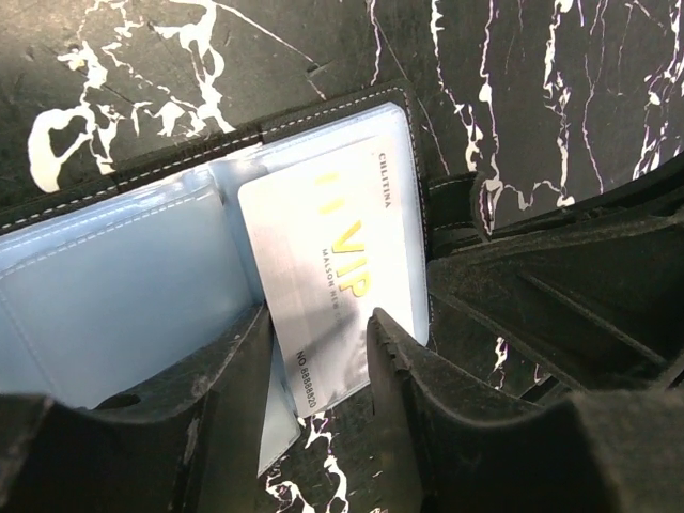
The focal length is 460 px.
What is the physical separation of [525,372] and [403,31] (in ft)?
0.648

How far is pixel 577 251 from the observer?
14.4cm

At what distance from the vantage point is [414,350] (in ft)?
0.346

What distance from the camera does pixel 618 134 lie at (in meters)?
0.246

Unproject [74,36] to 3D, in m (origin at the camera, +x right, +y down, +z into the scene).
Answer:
(-0.061, -0.050, 0.103)

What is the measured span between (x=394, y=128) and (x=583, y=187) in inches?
5.57

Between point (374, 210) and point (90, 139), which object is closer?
point (90, 139)

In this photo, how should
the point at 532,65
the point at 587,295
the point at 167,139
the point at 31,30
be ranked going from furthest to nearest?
the point at 532,65, the point at 587,295, the point at 167,139, the point at 31,30

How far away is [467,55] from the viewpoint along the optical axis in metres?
0.171

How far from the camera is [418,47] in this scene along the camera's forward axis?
158 millimetres

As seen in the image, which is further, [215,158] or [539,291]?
[539,291]

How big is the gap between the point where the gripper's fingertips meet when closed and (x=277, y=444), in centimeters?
5.2

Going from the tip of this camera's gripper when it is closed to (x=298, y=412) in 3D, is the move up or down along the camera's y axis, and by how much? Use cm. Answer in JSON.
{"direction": "down", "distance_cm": 3.5}

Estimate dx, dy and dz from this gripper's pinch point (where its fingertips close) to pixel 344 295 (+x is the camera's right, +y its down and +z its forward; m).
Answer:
(0.009, -0.006, 0.005)

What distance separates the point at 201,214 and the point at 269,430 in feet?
0.262

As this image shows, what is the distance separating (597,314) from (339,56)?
113 mm

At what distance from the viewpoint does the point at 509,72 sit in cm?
18.6

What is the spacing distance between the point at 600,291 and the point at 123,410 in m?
0.137

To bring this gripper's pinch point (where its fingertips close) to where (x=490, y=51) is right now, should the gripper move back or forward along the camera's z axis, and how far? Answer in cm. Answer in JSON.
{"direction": "forward", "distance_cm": 2.8}

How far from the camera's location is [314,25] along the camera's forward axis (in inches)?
5.30

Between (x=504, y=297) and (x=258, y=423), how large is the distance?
92 mm

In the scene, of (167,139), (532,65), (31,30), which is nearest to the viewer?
(31,30)

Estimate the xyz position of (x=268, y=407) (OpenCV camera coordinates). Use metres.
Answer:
(-0.025, 0.051, 0.154)

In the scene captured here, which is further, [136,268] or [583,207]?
[583,207]

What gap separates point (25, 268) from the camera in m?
0.103

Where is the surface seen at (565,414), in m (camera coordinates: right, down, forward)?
(0.017, 0.012, 0.035)

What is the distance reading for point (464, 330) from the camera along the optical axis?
0.724 ft
